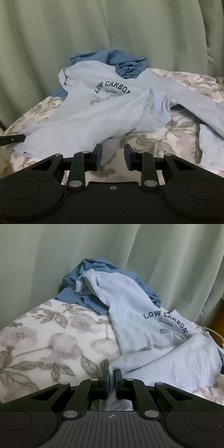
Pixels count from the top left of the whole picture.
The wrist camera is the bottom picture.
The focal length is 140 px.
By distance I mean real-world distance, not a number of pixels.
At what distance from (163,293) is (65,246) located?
44.1 cm

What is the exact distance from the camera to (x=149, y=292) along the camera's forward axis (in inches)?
20.01

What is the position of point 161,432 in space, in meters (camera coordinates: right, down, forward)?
(0.021, 0.040, 0.044)

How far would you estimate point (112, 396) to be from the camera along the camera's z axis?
12.2 centimetres

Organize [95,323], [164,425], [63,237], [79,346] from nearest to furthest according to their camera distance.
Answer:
[164,425], [79,346], [95,323], [63,237]

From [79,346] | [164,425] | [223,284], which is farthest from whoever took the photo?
[223,284]

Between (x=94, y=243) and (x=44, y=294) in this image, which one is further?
(x=94, y=243)

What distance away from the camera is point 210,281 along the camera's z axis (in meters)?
0.457

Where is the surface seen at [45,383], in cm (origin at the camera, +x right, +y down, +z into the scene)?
(-7.5, 5.3, 13.4)

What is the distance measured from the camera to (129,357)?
0.176 m

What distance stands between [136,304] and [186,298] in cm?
34.4

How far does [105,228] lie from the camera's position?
1.411 feet

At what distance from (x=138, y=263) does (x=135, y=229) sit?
5.98 inches

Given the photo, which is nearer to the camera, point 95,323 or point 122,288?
point 95,323

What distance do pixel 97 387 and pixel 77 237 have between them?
1.755ft

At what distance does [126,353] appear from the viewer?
22.2cm

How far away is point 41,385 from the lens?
13.1 cm

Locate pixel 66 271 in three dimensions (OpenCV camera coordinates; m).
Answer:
(-0.172, -0.243, 0.455)

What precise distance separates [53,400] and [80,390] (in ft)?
0.066

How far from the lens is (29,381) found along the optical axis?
0.420 feet

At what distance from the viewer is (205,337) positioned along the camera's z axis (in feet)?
0.841

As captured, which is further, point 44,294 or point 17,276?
point 44,294

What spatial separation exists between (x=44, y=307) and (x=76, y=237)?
13.04 inches
